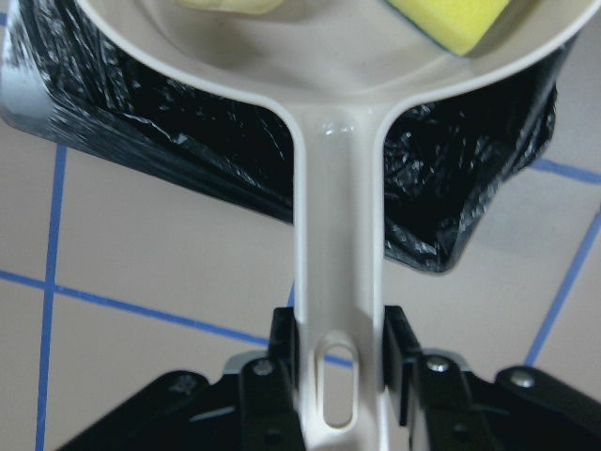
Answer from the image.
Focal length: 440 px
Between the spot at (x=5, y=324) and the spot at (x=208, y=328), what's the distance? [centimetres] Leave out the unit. 21.2
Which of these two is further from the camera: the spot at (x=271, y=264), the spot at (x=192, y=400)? spot at (x=271, y=264)
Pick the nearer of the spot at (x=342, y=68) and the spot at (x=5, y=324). spot at (x=342, y=68)
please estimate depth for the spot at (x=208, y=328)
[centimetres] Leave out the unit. 43.6
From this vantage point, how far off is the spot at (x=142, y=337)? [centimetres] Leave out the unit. 44.3
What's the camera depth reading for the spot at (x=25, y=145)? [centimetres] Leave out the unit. 39.4
